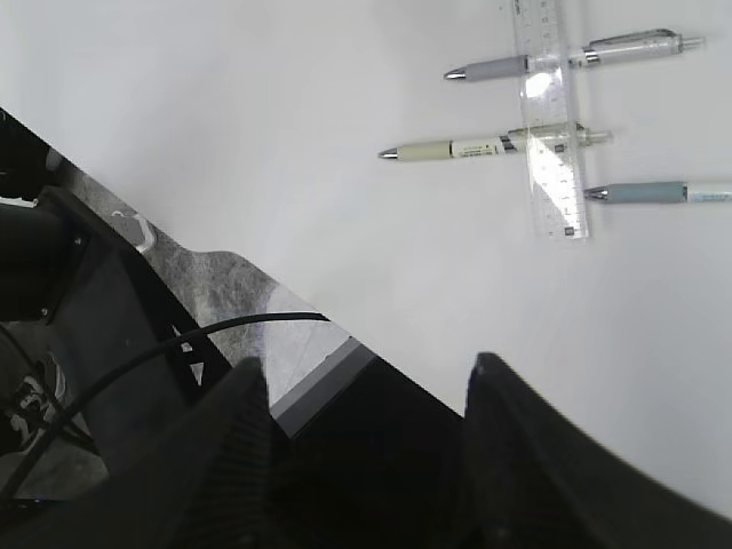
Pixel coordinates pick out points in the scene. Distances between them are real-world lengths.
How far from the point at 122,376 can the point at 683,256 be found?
458mm

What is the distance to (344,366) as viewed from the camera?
2.860 ft

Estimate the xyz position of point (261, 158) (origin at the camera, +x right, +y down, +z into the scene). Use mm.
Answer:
(-87, -77, 455)

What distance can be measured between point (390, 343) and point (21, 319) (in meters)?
0.315

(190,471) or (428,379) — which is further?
(428,379)

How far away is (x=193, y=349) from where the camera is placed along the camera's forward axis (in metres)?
0.521

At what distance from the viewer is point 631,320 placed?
0.326 m

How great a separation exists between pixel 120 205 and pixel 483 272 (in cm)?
149.7

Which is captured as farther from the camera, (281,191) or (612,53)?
(281,191)

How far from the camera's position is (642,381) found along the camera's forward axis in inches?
12.70

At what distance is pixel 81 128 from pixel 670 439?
1.847 ft

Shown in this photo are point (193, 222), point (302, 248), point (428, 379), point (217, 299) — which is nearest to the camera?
point (428, 379)

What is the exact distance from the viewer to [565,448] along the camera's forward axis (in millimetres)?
81

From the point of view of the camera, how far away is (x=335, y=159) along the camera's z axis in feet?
1.386

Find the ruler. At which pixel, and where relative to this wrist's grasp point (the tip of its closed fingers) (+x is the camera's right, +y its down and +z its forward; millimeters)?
[548,126], offset (111, -103, 223)

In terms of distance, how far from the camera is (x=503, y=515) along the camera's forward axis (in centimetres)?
9.5

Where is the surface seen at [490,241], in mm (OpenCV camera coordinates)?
(79, -7, 365)

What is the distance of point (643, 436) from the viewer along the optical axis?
321mm
